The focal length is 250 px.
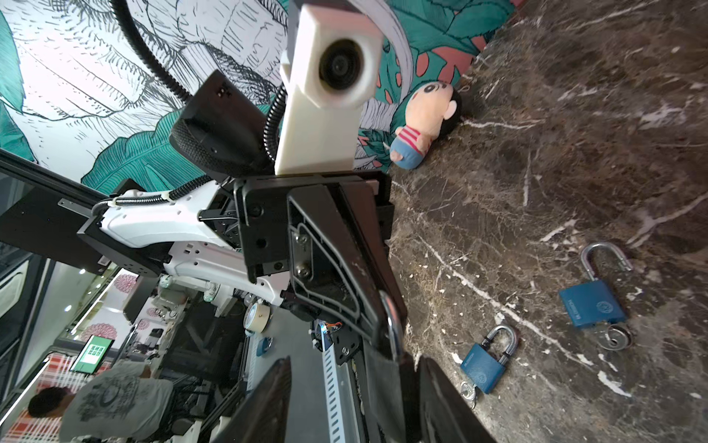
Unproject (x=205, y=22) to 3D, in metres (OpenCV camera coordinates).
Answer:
(-0.290, -0.386, 0.494)

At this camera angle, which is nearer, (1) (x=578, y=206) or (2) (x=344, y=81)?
(2) (x=344, y=81)

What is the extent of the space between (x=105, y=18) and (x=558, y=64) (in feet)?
2.616

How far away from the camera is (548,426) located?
22.8cm

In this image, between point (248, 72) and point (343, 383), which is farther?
point (248, 72)

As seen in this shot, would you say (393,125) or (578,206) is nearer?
(578,206)

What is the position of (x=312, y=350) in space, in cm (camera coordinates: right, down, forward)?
(-8.7, 25.8, 56.5)

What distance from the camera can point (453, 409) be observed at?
0.212 ft

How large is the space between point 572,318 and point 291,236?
0.900 feet

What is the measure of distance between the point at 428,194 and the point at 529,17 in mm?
380

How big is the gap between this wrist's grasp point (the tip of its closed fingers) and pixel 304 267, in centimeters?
6.5

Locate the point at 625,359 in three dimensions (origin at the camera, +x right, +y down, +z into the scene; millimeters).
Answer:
(233, 102, 210)

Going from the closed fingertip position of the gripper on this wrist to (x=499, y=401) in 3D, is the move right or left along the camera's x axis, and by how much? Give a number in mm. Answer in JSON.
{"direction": "right", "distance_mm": 159}

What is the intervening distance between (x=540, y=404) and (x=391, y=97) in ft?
2.031

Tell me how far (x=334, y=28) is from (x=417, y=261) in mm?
388

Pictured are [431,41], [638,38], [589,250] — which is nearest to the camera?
[589,250]

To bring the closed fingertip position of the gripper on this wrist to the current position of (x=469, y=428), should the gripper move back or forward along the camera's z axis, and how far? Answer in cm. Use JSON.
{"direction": "back", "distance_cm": 3.5}

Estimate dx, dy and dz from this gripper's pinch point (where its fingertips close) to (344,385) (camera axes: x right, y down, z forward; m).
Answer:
(-0.011, 0.211, 0.350)

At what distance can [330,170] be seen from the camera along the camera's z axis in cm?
16.0

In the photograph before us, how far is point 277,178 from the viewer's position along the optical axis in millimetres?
145

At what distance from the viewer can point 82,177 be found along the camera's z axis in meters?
0.604

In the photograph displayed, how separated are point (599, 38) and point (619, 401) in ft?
1.430

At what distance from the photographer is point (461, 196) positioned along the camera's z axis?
426 millimetres

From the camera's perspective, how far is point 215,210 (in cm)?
25.9

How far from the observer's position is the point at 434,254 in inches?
16.40

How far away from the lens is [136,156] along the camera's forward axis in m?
0.599

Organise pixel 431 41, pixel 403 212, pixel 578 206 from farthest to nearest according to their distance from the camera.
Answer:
pixel 431 41
pixel 403 212
pixel 578 206
